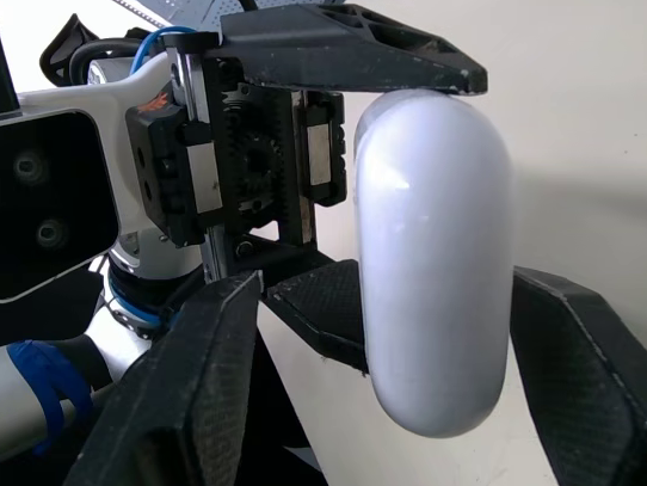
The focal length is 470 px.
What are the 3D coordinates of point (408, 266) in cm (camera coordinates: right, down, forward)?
(1.2, 0.3, 6.5)

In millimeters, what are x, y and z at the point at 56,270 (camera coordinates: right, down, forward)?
(-74, 8, 131)

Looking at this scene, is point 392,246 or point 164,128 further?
point 164,128

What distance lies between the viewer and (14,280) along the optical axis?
123 millimetres

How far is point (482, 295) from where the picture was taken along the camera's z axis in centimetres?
6.5

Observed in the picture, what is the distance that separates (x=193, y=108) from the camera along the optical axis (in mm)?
126

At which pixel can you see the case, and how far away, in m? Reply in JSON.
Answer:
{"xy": [432, 296], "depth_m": 0.065}

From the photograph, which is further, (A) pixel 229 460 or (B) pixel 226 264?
(B) pixel 226 264

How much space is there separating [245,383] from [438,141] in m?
0.051

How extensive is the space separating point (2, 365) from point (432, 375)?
330 millimetres

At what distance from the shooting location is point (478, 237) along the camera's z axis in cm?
6.4

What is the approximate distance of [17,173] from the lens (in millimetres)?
120

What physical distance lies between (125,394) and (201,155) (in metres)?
0.079

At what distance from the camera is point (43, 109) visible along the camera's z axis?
0.125 metres

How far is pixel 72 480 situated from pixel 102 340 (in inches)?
12.22

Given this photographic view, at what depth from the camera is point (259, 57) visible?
0.103 meters

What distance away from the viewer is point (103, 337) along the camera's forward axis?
1.100ft
